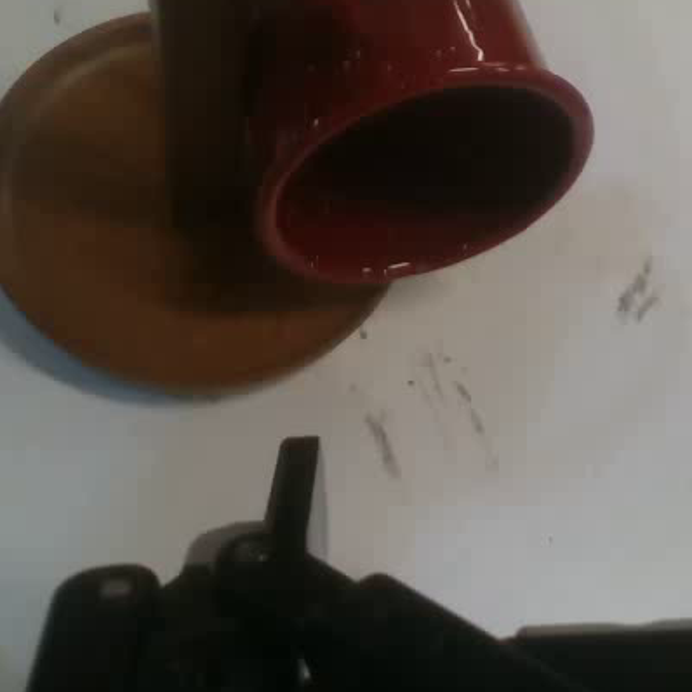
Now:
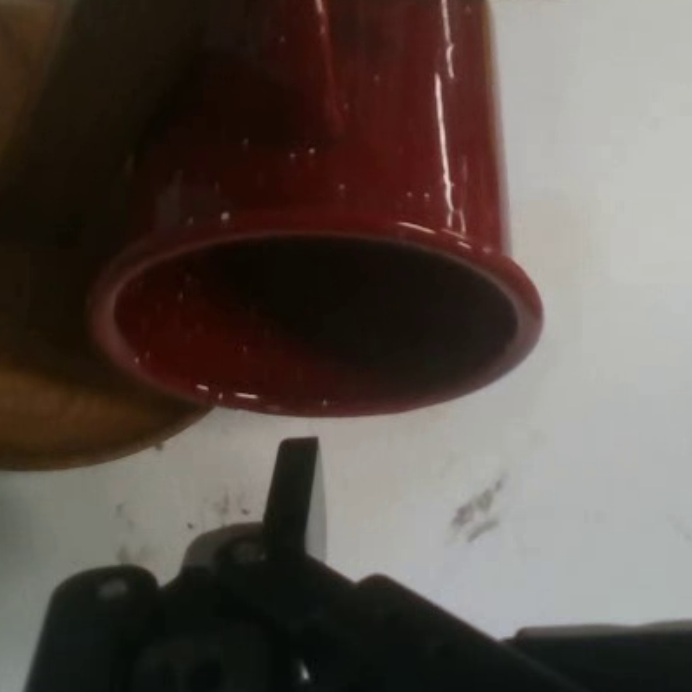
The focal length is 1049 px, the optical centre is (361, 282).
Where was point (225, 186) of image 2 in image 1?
[310, 104]
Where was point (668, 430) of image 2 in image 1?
out of view
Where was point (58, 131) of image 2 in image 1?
[189, 122]
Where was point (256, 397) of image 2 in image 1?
[407, 263]
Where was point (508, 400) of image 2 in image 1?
[631, 198]
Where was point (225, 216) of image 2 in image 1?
[315, 123]
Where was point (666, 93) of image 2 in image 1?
out of view
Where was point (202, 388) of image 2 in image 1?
[366, 270]
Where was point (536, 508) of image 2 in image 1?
[688, 274]
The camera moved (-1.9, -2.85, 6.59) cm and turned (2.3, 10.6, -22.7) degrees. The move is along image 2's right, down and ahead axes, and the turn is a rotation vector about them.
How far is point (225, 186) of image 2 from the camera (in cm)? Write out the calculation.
In image 1: (310, 104)
Lens distortion: small
Corrected for the turn = (310, 104) rotated by (-2.3, -10.6, 22.7) degrees = (184, 99)
Shift in y = 99 - 186 = -87 px
Pixels from centre = 99 - 282 = -183 px
Depth = (focal length · move down - pixels from centre · move ahead) / shift = (1049 · (-2.85) - (-183) · 6.59) / (-87) = (-2989.65 - (-1205.97)) / (-87) = -1783.68 / (-87) = 20.5 cm
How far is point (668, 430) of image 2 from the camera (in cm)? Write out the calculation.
In image 1: out of view, so can't triangulate
Depth ≈ 38.1 cm
